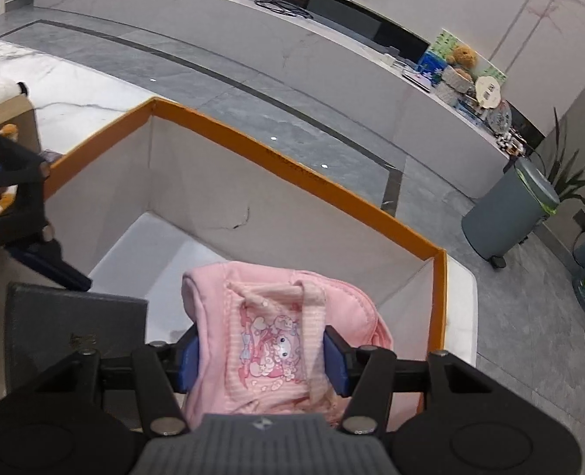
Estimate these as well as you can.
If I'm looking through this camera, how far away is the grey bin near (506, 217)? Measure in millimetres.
1049 mm
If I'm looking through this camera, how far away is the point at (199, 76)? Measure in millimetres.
1226 mm
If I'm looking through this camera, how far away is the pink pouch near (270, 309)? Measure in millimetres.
142 mm
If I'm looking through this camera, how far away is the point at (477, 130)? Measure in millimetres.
1238 mm
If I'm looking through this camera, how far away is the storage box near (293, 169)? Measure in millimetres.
193 mm
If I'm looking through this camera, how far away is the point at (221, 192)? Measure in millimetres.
221 mm
